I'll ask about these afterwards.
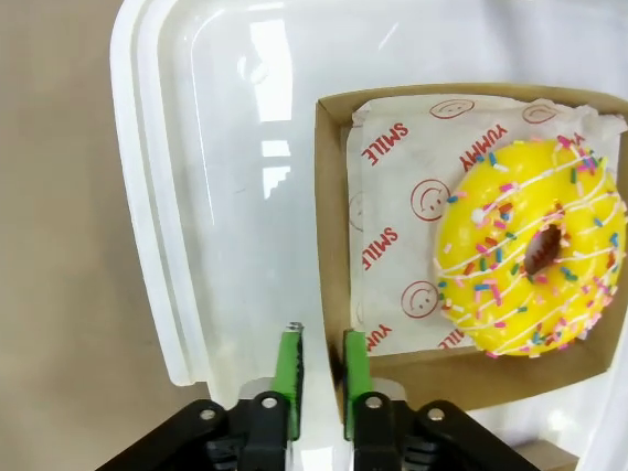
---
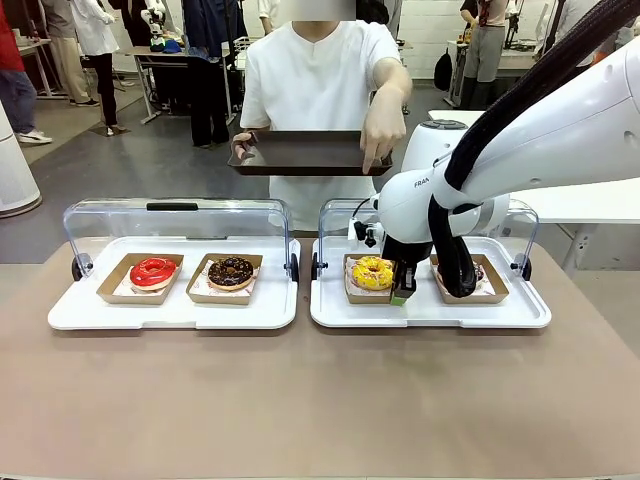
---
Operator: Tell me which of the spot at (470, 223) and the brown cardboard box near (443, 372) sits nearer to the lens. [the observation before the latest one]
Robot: The spot at (470, 223).
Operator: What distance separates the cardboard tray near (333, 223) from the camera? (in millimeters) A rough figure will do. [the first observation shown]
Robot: 152 mm.
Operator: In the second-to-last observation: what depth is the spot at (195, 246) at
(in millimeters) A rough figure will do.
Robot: 157 mm.
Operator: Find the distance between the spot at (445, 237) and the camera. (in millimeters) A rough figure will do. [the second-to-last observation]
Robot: 147 mm.
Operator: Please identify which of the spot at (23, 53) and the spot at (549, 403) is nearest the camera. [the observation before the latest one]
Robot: The spot at (23, 53).
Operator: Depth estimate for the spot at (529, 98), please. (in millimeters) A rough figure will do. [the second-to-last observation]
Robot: 135 mm.
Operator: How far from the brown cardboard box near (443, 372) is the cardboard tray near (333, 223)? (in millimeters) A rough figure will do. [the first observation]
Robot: 90 mm.
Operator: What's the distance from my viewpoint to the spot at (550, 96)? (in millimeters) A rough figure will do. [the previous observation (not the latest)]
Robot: 131 mm.
